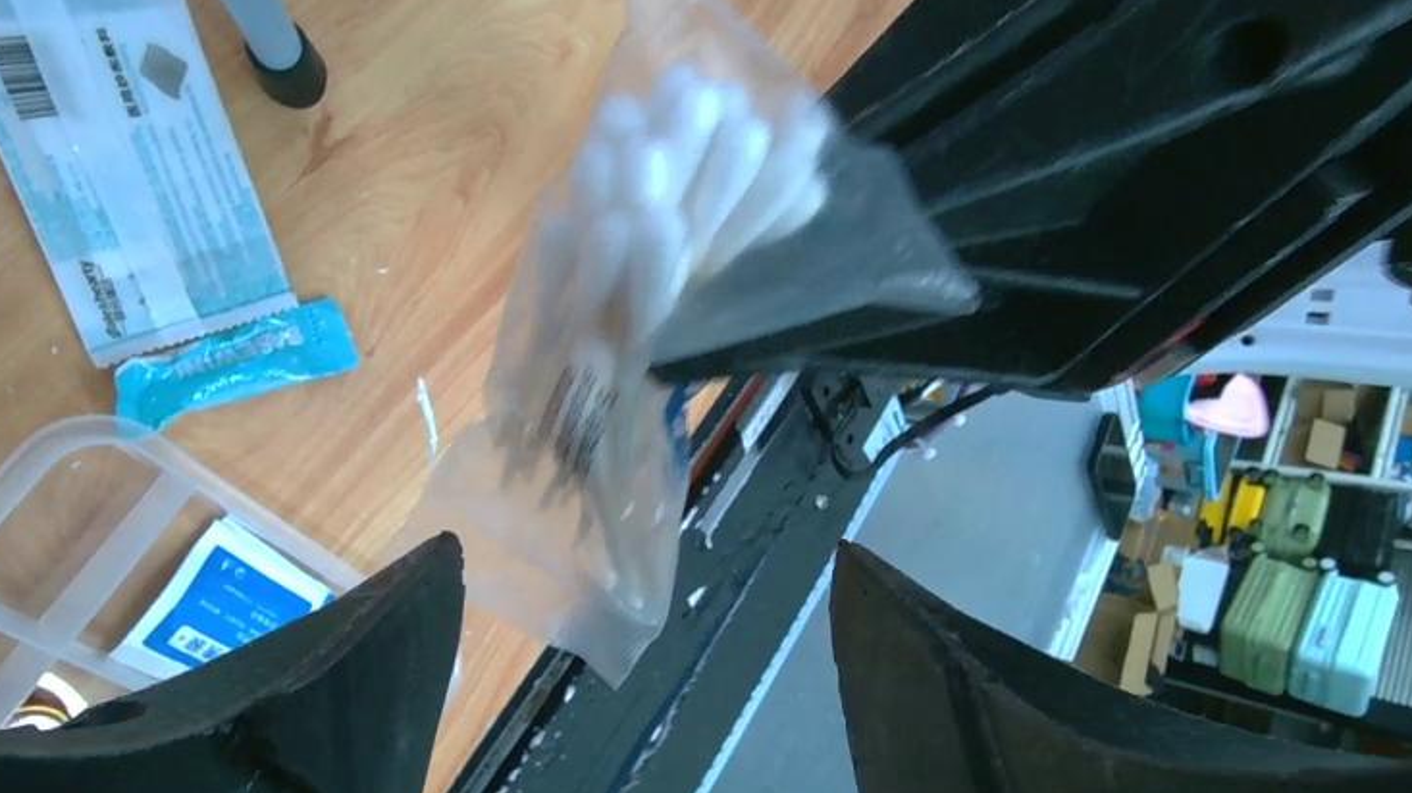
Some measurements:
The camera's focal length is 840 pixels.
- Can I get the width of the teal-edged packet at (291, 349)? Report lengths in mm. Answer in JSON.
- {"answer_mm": 21}
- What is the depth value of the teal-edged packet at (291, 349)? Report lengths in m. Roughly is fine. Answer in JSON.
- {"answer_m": 0.26}
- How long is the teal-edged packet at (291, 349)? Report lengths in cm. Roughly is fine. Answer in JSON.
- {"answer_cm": 7}
